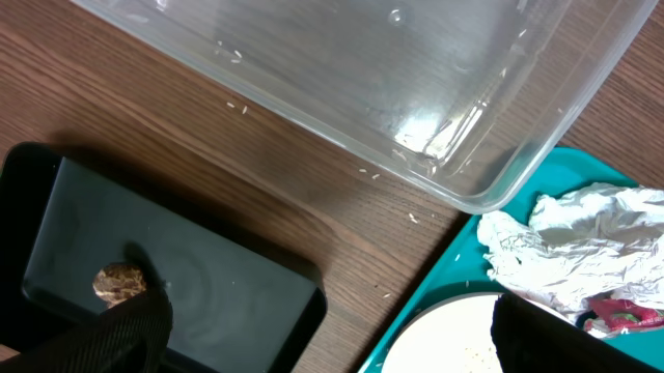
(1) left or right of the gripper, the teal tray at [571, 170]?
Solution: Right.
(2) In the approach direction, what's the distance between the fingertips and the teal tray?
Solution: 0.173 m.
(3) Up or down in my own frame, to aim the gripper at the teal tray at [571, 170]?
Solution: Down.
